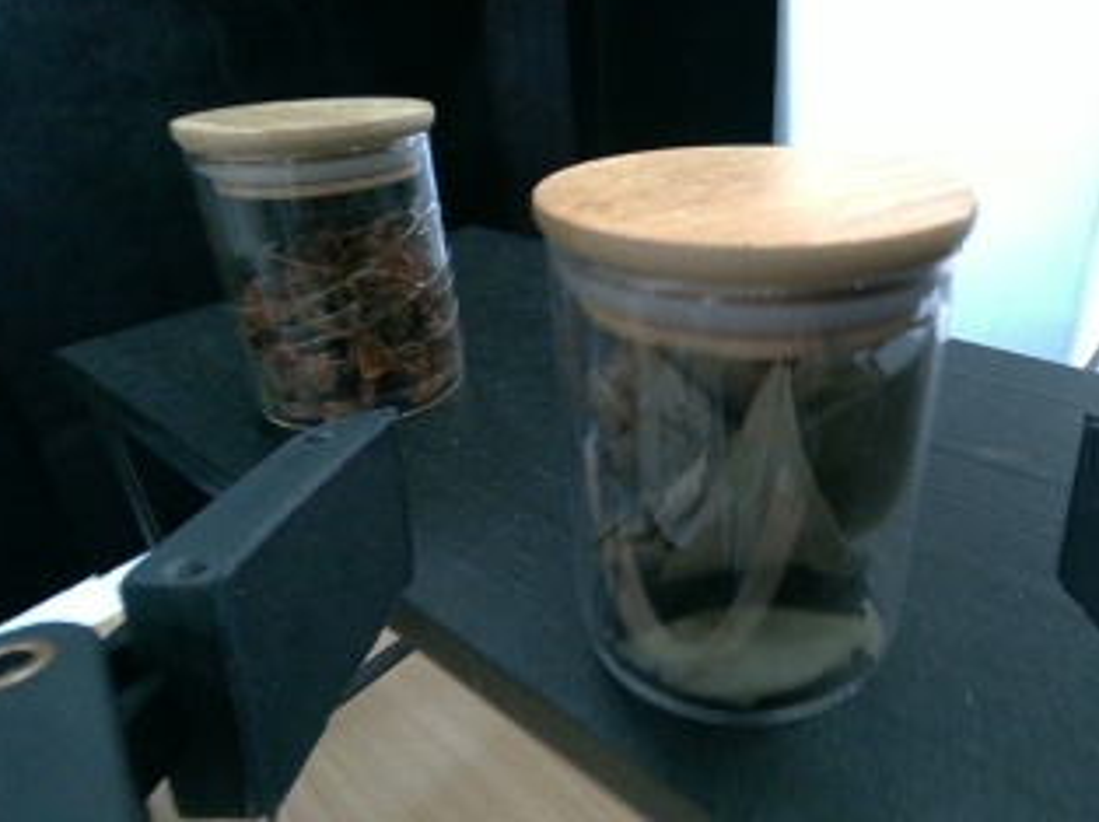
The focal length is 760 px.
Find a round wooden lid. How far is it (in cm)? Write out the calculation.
Position in the image: (712, 215)
Edges: (537, 216), (974, 216)
Apparent size = 974 − 537 = 437 px
Actual size ≈ 6.1 cm
Distance from the camera = focal length × actual size / apparent size = 760 × 6.1 / 437 = 10.6 cm
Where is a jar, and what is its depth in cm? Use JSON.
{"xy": [754, 257], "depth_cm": 9.4}
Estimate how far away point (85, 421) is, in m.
1.06
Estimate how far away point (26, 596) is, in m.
1.07
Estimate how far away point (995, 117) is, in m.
1.54
